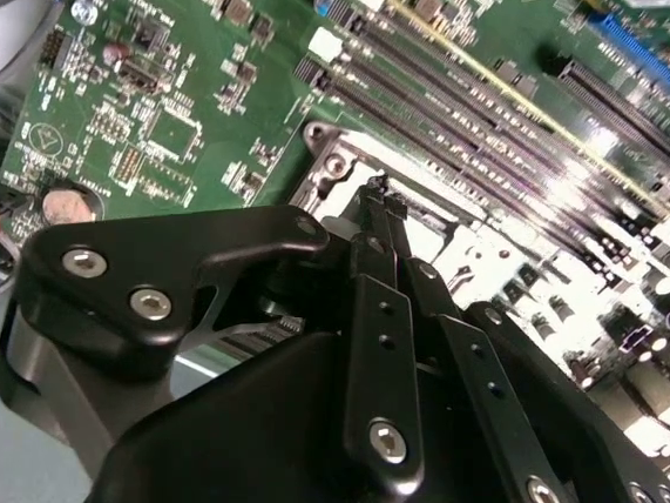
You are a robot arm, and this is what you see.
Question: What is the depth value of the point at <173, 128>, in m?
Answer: It's about 0.173 metres away.

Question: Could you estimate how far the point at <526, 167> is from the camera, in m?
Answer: I'd estimate 0.178 metres.

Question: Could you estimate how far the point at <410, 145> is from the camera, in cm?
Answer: Its depth is about 17.3 centimetres.

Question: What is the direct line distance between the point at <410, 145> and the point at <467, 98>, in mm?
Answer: Just about 26 millimetres.

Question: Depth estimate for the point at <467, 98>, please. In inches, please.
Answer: The depth is 6.5 inches.

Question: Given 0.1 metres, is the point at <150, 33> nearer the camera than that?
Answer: nope

